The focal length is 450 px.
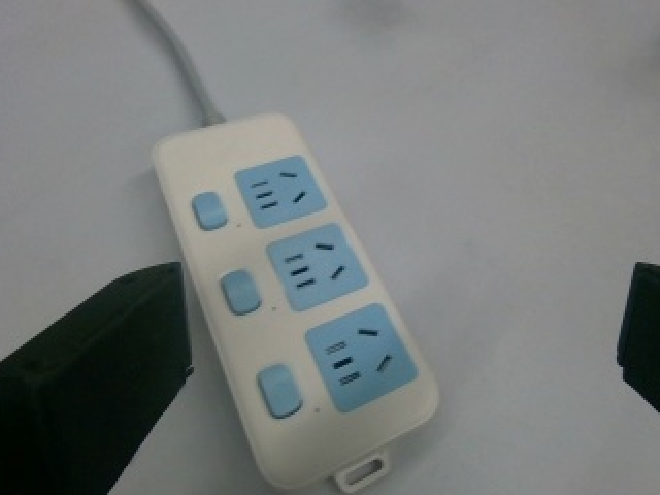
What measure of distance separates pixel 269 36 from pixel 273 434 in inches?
10.37

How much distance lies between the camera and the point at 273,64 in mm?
299

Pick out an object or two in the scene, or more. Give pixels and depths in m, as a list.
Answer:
- power strip (293, 308): 0.184 m

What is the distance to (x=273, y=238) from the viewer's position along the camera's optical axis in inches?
7.82

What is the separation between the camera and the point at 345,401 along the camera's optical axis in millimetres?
168

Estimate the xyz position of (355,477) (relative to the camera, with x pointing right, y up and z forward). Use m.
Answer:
(0.011, -0.093, 0.180)

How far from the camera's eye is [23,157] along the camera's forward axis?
0.244 m

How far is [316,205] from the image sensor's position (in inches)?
8.20

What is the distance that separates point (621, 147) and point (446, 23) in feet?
0.521

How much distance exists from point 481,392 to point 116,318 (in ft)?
0.572

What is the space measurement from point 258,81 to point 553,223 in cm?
20.2

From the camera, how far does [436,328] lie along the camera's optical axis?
0.215 m

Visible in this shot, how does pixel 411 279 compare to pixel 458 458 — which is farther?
pixel 411 279

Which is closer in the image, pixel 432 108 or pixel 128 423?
pixel 128 423

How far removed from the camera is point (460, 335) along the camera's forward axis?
21.4 centimetres

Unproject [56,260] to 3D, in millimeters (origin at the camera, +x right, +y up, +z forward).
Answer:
(-126, -6, 217)

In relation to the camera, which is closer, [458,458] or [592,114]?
[458,458]

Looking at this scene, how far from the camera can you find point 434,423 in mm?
194
